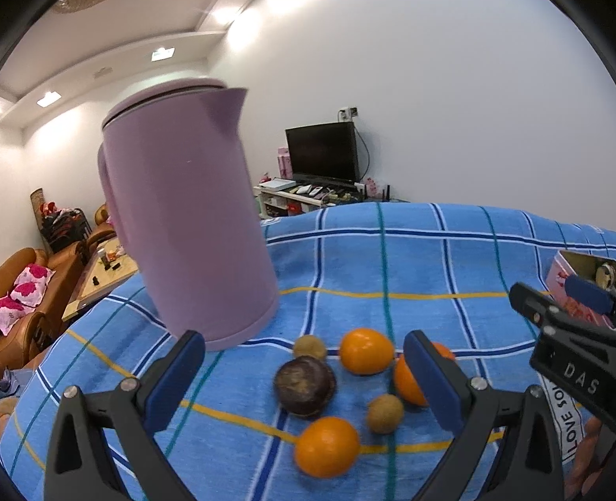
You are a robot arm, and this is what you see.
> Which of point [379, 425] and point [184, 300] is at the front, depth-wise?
Point [379, 425] sits closer.
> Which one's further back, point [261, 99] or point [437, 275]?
Point [261, 99] is deeper.
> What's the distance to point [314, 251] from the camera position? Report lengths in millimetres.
Looks like 295 mm.
